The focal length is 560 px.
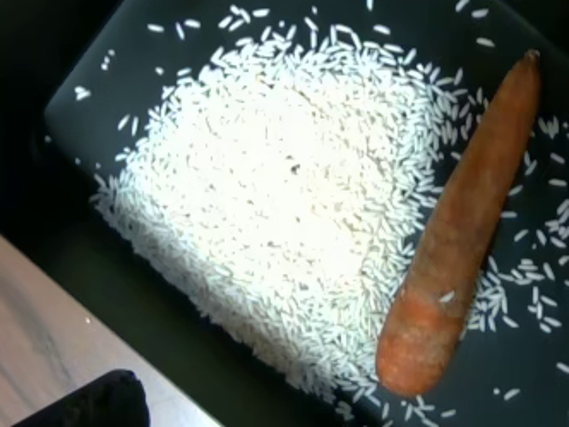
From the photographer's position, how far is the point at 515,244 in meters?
0.204

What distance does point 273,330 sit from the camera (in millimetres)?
234

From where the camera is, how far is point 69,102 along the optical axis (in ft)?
0.817

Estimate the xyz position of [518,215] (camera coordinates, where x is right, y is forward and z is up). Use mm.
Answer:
(90, 203, -1)

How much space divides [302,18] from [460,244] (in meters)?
0.107

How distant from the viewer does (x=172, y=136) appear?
0.780ft

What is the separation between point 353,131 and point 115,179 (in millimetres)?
101

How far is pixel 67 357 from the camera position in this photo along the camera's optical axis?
264mm

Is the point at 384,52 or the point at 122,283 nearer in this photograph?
the point at 384,52

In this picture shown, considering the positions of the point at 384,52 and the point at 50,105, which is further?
the point at 50,105

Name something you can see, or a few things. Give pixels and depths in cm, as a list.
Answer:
- rice [276,210]: 22.8 cm

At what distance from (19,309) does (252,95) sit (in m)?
0.140

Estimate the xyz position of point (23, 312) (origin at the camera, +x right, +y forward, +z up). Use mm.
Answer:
(-110, 267, -43)

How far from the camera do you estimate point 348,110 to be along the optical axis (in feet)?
0.711

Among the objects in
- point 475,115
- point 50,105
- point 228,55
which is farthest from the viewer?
point 50,105

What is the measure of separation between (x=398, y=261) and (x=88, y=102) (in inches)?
5.63

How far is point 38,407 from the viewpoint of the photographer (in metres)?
0.270

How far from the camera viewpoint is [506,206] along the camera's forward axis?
20.4 cm
